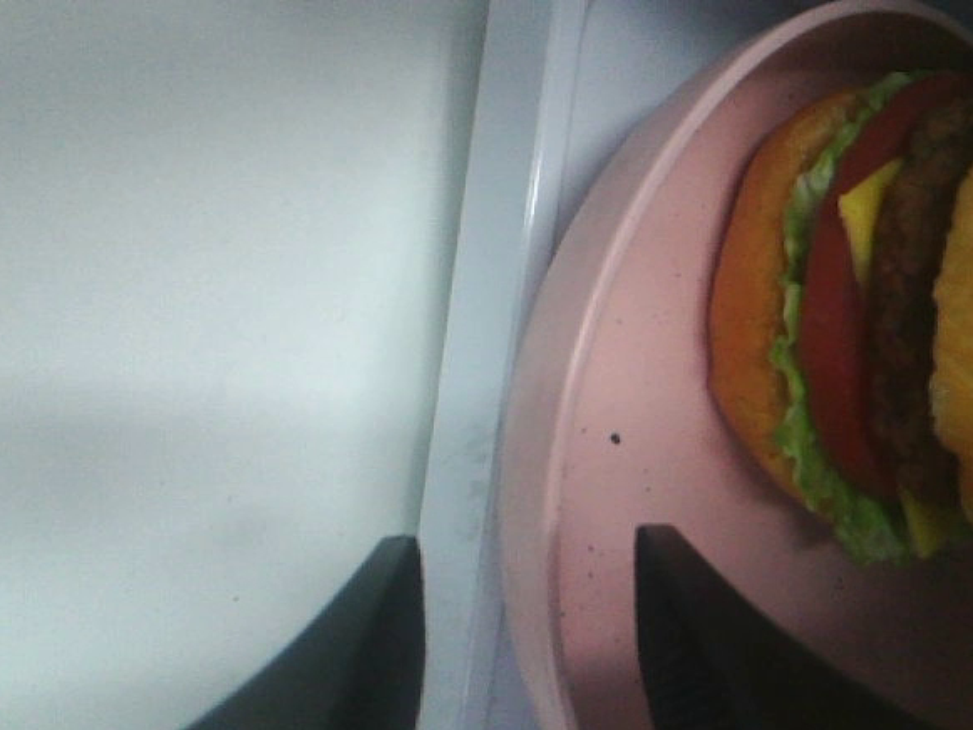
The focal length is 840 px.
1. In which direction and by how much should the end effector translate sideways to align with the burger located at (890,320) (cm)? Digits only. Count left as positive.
-7.3
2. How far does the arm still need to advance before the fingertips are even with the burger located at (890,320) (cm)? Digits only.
5.5
